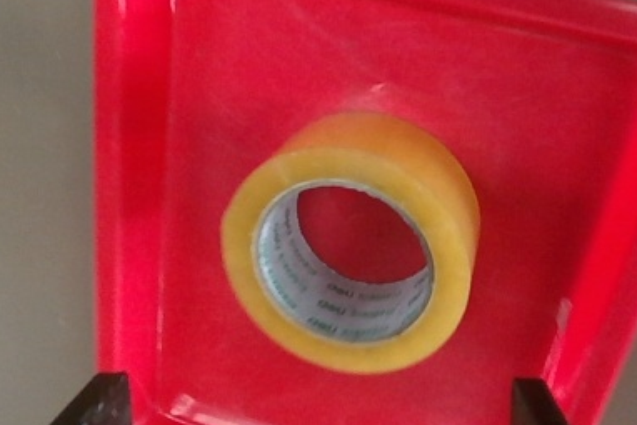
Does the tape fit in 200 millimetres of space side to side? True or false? True
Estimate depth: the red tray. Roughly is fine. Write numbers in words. Two hundred eighty-one millimetres
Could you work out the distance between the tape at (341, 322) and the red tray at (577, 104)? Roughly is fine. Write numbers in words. One hundred fifty millimetres
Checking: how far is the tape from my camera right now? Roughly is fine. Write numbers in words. Three hundred eleven millimetres
